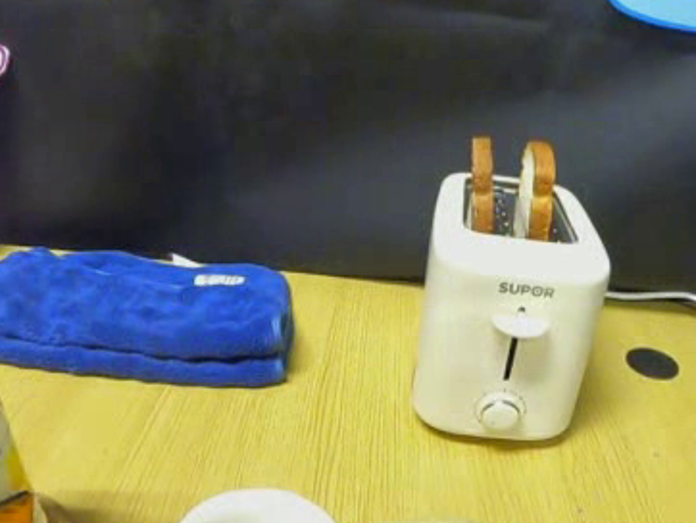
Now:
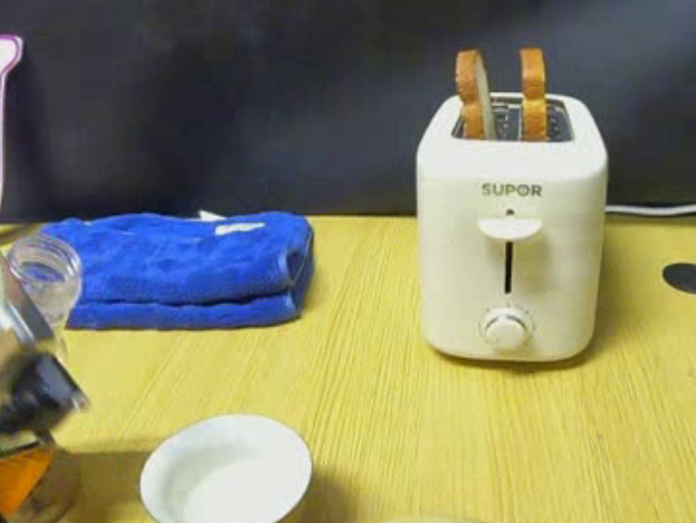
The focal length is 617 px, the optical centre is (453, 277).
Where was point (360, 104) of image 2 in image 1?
[351, 165]
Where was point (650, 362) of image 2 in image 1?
[620, 443]
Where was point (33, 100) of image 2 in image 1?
[11, 116]
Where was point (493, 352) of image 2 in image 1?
[482, 431]
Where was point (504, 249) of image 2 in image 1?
[510, 342]
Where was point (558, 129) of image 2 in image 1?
[563, 228]
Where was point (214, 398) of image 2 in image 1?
[209, 458]
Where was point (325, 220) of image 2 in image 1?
[301, 277]
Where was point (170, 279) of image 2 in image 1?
[155, 331]
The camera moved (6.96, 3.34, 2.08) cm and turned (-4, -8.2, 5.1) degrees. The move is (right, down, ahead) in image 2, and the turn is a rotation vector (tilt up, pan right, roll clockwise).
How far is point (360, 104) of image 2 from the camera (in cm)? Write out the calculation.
In image 1: (351, 165)
Lens distortion: too large to triangulate
Depth ~ 63.7 cm
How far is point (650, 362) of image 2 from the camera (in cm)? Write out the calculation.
In image 1: (620, 443)
Lens distortion: too large to triangulate
Depth ~ 45.2 cm
